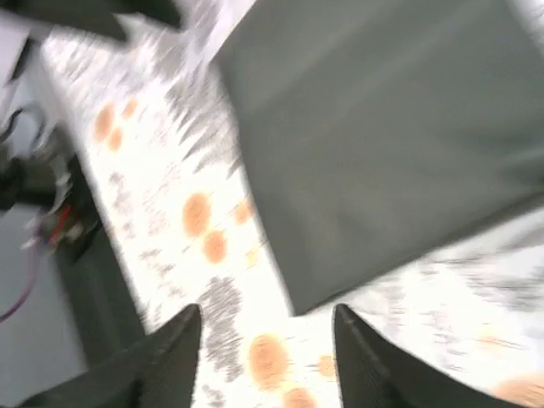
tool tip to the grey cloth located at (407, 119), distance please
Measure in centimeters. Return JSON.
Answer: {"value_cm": 18.4}
